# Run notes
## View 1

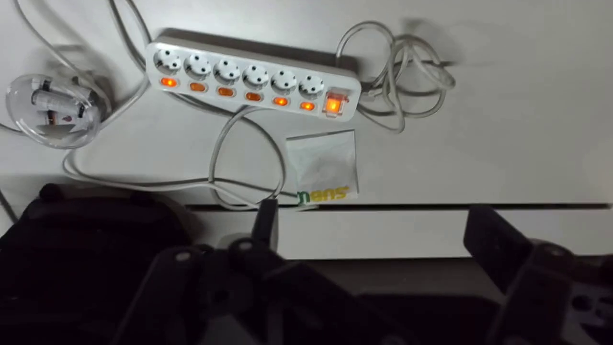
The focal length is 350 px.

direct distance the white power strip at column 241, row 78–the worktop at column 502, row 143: 49.9 cm.
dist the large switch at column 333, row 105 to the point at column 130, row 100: 31.0 cm.
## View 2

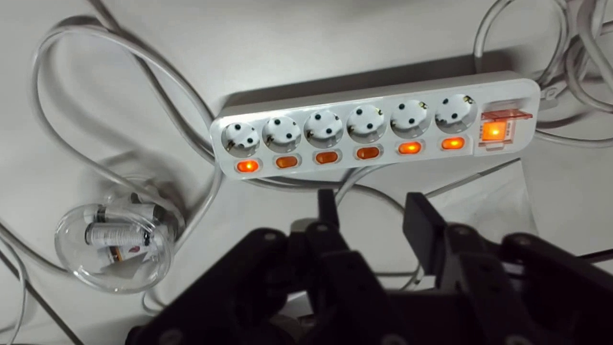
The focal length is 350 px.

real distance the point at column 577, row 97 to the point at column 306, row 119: 27.5 cm.
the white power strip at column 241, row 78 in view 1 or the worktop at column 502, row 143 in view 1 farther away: The worktop.
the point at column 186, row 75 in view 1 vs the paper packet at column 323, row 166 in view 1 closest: The point at column 186, row 75 in view 1.
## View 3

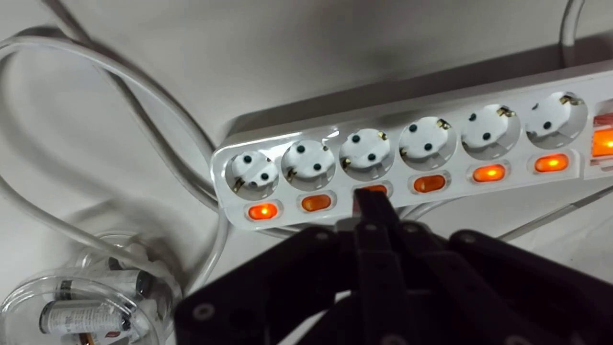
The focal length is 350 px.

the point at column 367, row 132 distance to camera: 25.2 cm.
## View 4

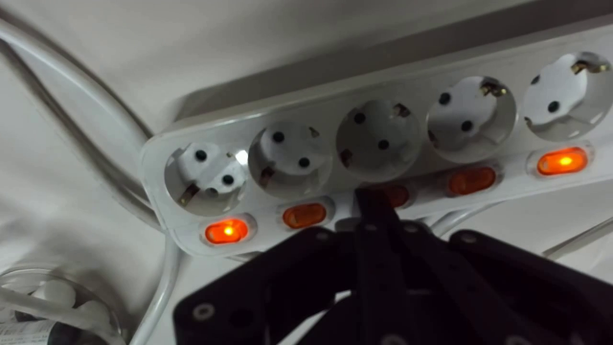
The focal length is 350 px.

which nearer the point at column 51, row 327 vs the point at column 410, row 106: The point at column 410, row 106.
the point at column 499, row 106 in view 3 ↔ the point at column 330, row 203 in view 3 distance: 13.7 cm.
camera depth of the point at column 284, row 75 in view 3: 27.0 cm.
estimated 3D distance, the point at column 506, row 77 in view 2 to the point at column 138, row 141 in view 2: 38.2 cm.
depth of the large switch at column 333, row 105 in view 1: 54.2 cm.
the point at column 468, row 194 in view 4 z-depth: 17.4 cm.
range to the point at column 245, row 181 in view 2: 40.4 cm.
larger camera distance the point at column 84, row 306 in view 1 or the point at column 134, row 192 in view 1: The point at column 134, row 192 in view 1.
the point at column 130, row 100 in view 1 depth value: 53.7 cm.
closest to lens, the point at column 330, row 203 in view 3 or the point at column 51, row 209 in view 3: The point at column 330, row 203 in view 3.
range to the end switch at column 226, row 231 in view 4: 18.1 cm.
